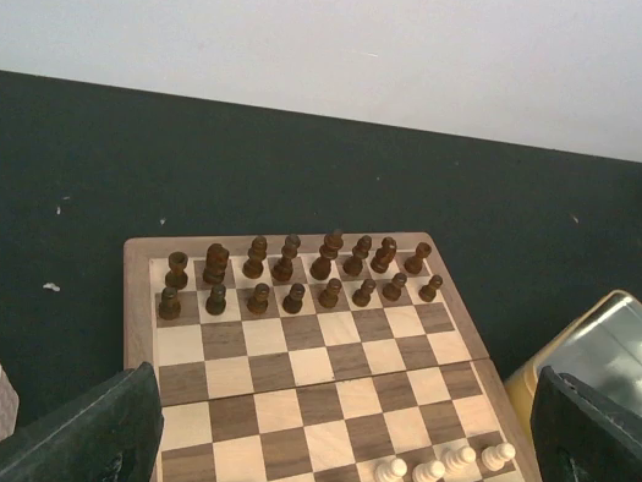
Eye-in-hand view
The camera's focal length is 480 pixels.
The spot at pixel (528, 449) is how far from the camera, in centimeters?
36.3 cm
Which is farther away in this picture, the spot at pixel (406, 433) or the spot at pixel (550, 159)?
the spot at pixel (550, 159)
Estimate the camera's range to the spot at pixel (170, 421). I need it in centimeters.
31.2 cm
